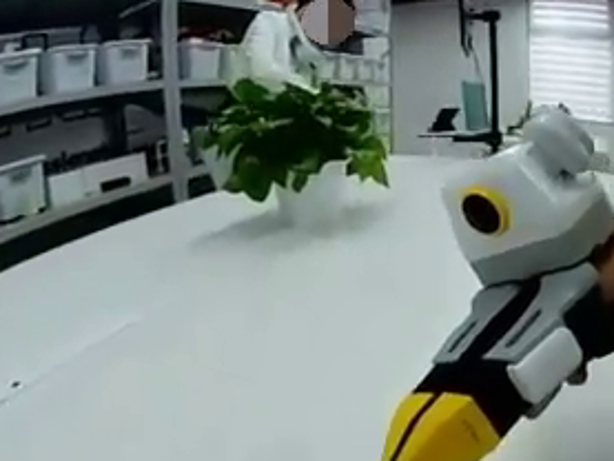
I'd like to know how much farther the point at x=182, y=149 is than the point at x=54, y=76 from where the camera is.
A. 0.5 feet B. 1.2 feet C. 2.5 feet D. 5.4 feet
C
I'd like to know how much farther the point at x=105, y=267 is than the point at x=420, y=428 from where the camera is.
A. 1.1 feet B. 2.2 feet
B
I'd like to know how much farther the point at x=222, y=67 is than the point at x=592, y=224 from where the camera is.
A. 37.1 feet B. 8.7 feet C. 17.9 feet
B
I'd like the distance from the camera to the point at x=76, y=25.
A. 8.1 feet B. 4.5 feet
A
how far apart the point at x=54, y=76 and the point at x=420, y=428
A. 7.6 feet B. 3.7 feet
A
